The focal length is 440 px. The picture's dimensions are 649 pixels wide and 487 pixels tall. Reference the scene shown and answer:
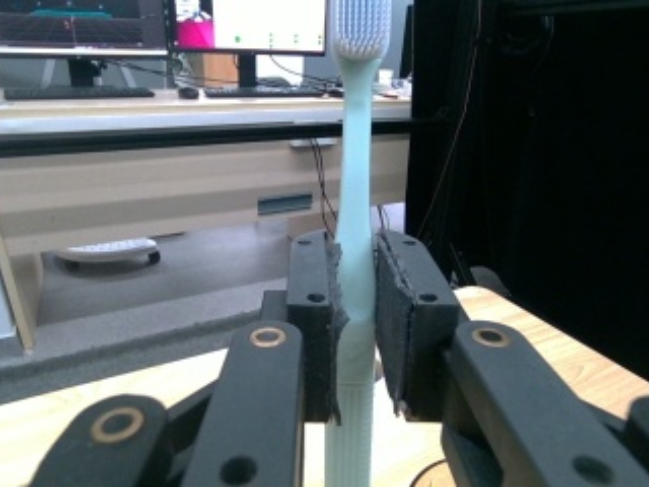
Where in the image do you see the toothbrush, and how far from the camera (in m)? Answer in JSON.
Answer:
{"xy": [355, 203], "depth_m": 0.105}

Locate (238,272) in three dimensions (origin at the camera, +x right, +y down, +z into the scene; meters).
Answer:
(-0.366, 0.125, 1.847)

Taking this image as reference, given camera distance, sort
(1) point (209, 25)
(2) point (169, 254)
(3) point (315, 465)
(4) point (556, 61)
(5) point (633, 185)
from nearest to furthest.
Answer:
(3) point (315, 465)
(5) point (633, 185)
(4) point (556, 61)
(1) point (209, 25)
(2) point (169, 254)

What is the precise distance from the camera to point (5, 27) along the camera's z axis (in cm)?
131.7

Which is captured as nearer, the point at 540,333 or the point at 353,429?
the point at 353,429

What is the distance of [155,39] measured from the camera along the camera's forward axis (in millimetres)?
1509

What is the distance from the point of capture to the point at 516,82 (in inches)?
52.85

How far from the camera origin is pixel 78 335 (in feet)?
4.54

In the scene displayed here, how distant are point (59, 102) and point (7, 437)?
3.981 ft

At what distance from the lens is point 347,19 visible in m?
0.10

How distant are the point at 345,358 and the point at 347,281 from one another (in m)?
0.02

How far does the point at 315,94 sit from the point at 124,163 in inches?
28.44

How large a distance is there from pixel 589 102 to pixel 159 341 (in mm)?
1434

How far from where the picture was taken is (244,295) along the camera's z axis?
1.67 meters

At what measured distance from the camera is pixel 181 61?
163.9 centimetres

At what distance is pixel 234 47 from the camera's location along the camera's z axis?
161.1cm

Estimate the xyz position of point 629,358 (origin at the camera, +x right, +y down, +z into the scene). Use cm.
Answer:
(81.2, 30.6, 119.6)

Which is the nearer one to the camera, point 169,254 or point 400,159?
point 400,159
